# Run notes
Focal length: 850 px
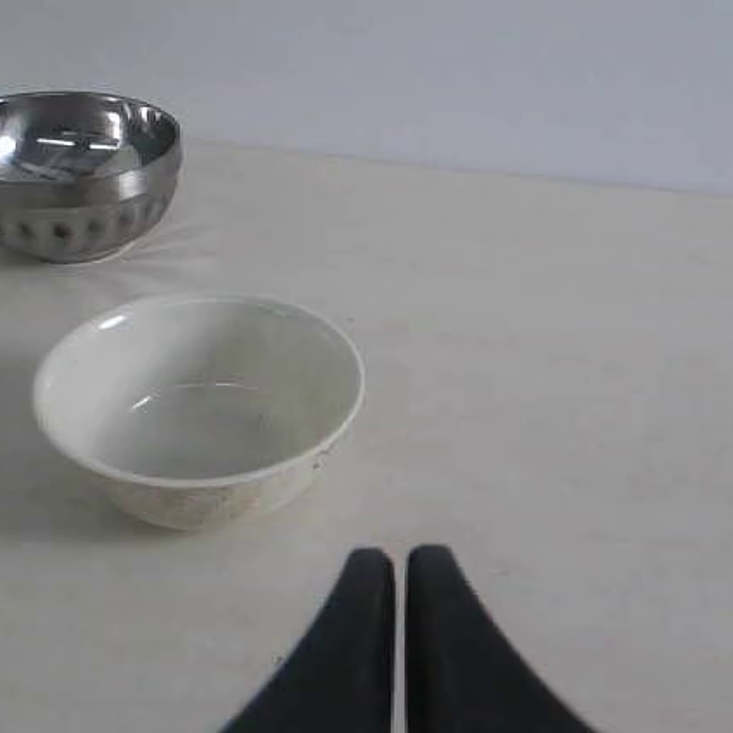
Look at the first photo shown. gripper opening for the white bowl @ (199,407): 11.9 cm
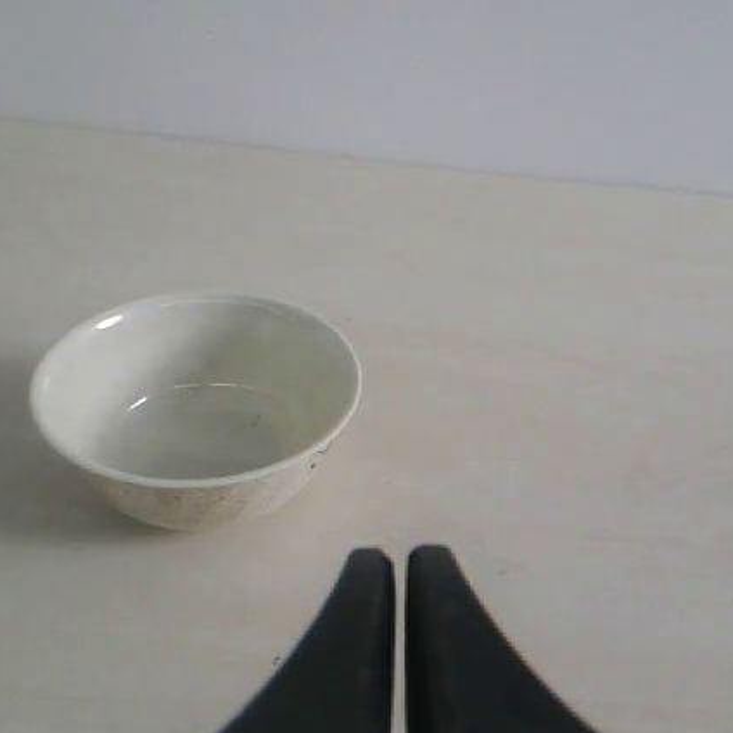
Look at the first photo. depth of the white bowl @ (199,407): 40.0 cm
